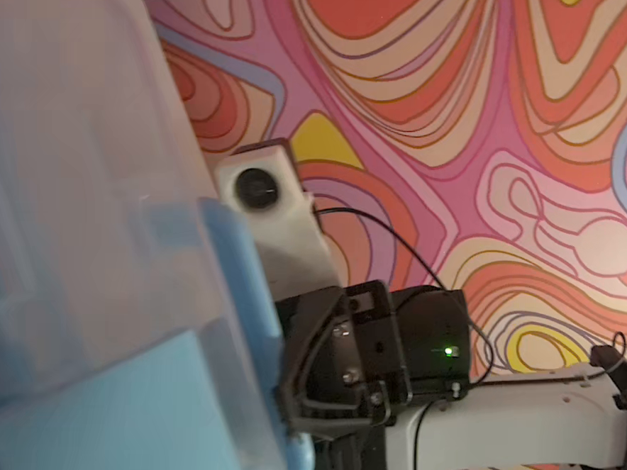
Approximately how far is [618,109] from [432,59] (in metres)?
0.267

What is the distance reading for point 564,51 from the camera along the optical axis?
0.582 meters

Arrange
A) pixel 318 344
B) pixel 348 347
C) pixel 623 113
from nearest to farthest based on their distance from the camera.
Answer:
pixel 318 344 → pixel 348 347 → pixel 623 113

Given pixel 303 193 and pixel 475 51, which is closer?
pixel 303 193

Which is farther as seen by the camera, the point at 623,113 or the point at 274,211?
the point at 623,113

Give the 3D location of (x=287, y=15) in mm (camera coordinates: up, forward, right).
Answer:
(273, 655, -27)

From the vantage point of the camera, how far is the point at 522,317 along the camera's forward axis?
658mm

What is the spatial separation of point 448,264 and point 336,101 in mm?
265

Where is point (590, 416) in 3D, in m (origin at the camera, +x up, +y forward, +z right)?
(-0.127, 0.318, 0.206)

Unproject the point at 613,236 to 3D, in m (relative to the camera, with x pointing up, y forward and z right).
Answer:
(-0.002, 0.607, 0.430)

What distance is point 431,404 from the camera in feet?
1.120

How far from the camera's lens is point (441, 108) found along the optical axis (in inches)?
24.78

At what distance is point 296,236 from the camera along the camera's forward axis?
257 mm

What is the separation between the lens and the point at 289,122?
680 mm

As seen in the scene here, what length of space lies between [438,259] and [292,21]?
36.2 centimetres

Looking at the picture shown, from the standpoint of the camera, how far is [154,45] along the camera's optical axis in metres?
0.606

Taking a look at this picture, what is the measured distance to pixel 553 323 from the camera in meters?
0.649

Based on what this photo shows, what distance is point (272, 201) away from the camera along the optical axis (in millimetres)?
253

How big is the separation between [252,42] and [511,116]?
36.2cm

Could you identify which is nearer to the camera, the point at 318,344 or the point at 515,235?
the point at 318,344

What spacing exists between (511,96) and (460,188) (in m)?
0.137

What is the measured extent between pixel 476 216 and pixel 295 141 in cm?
27.2

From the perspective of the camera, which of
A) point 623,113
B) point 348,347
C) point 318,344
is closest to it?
point 318,344
